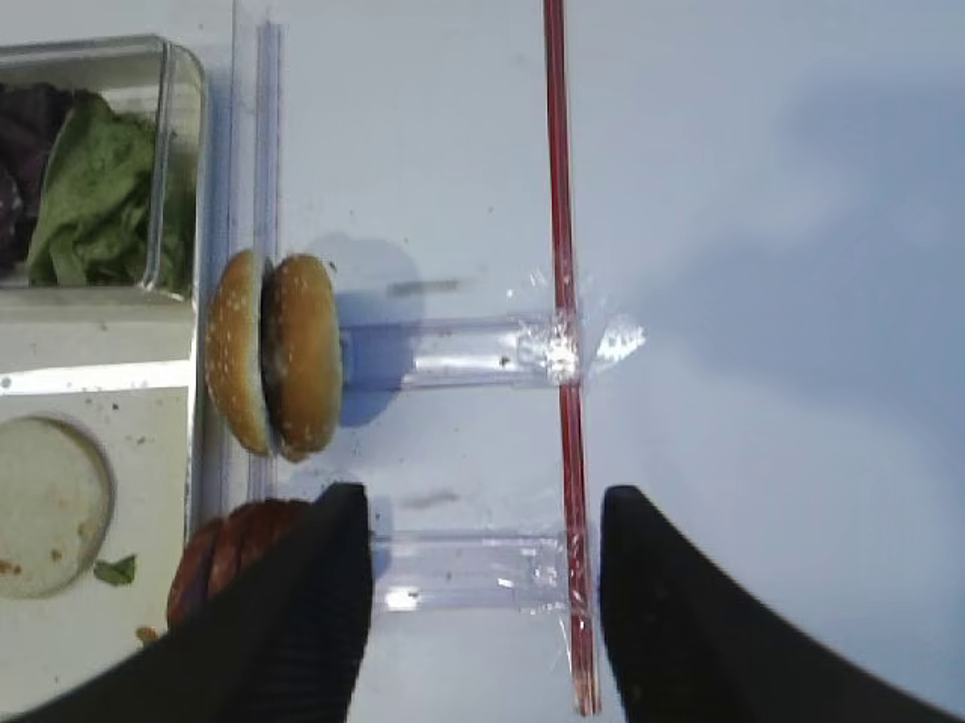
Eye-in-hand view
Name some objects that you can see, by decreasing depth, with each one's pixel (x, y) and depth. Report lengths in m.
clear plastic container: [154, 79]; 0.435 m
green lettuce leaf: [121, 573]; 0.393 m
round white tortilla: [56, 487]; 0.393 m
green lettuce leaf: [91, 229]; 0.383 m
sesame burger bun: [300, 347]; 0.316 m
sesame burger bun: [232, 374]; 0.308 m

